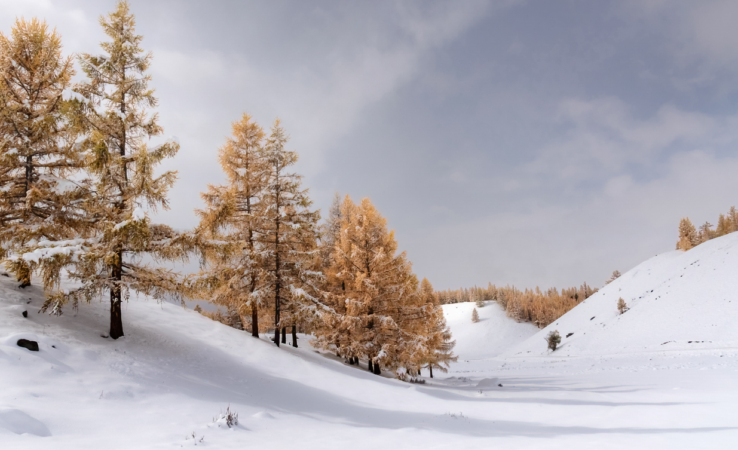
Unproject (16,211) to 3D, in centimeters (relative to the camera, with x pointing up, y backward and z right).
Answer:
(46, -1216, -1207)

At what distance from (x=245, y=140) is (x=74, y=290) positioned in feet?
36.3

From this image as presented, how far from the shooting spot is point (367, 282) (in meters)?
22.3

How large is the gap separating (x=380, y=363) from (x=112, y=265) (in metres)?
15.8

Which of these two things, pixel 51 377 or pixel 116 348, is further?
pixel 116 348

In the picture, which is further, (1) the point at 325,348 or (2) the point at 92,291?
(1) the point at 325,348

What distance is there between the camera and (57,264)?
10.4 metres

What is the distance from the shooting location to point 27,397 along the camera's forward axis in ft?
23.8

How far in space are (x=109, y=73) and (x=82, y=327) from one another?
9.18 metres

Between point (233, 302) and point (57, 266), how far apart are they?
9.64 meters

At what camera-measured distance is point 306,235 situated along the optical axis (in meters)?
20.6

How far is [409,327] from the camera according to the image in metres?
24.7

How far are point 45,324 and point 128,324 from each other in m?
3.22

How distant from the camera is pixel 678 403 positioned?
12.8 meters

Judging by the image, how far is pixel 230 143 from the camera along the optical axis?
1959cm

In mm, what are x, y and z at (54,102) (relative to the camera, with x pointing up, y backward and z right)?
(4480, -12876, -11566)

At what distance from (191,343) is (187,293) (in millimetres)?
3171

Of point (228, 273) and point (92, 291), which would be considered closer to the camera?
point (92, 291)

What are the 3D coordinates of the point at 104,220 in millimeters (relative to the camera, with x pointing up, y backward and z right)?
(135, -11919, -8771)

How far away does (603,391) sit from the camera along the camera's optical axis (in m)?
18.6

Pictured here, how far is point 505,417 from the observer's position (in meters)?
12.4

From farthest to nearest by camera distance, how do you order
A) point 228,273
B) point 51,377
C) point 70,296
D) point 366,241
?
point 366,241 > point 228,273 > point 70,296 > point 51,377

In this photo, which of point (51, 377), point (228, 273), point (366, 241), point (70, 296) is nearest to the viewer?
point (51, 377)
